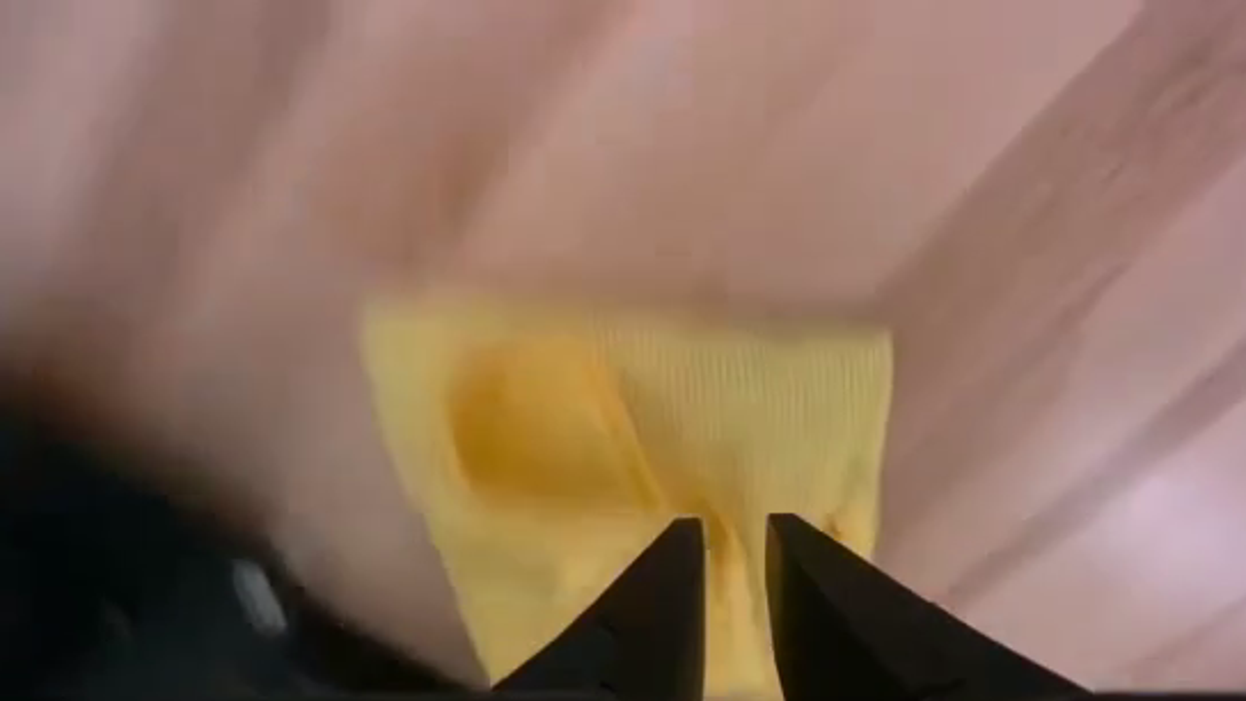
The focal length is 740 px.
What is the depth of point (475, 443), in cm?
19.7
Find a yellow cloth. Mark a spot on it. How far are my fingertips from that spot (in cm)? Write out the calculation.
Where the fingertips would meet: pixel (730, 549), depth ~ 11.0 cm
Yellow cloth: pixel (580, 424), depth ~ 19.4 cm
Forward = object depth - fingertip depth = 19.4 - 11.0 = 8.4 cm
Right of the fingertips ~ -3.1 cm
Down from the fingertips ~ -1.8 cm
Distance = sqrt(forward**2 + right**2 + down**2) = sqrt(8.4**2 + (-3.1)**2 + (-1.8)**2) = 9.1 cm
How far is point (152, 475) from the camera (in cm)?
20.2
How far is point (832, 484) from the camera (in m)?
0.21
